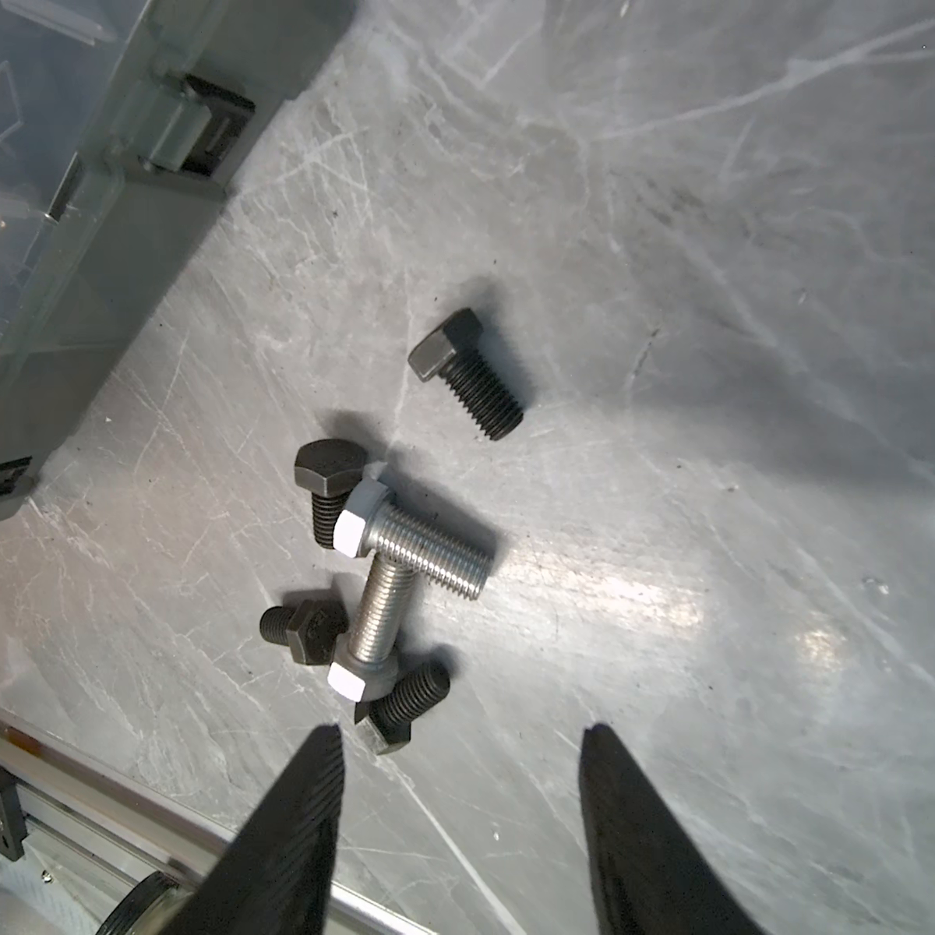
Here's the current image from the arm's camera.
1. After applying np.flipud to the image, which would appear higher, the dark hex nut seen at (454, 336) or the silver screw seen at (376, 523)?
the silver screw
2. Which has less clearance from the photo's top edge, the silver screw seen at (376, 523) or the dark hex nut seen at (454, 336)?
the dark hex nut
